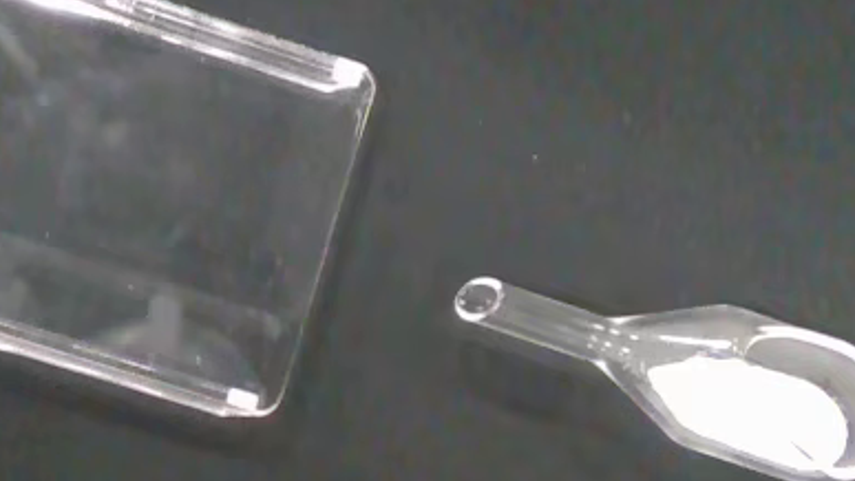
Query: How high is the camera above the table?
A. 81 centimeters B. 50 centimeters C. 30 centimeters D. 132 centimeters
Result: C
